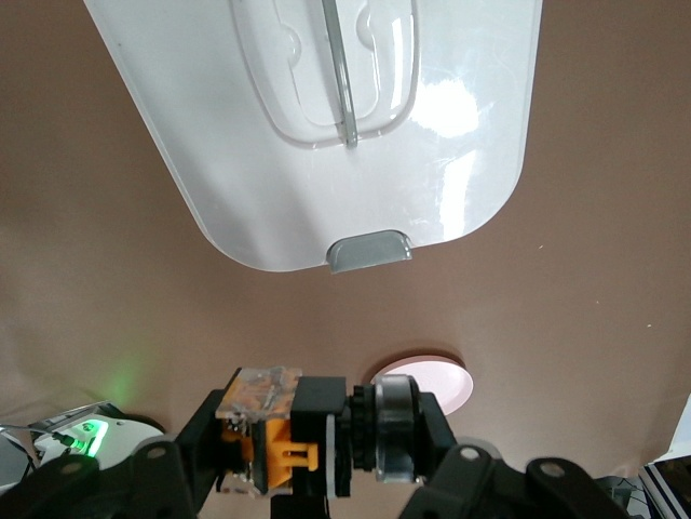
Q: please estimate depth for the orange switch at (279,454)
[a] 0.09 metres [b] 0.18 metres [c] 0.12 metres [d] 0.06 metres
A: c
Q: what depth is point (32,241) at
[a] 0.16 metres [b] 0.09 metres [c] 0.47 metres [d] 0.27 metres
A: c
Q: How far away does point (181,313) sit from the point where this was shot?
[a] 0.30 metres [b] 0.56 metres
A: b
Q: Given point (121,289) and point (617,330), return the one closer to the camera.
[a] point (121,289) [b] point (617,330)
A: a
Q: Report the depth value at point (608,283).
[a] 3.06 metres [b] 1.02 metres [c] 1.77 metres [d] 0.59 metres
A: d
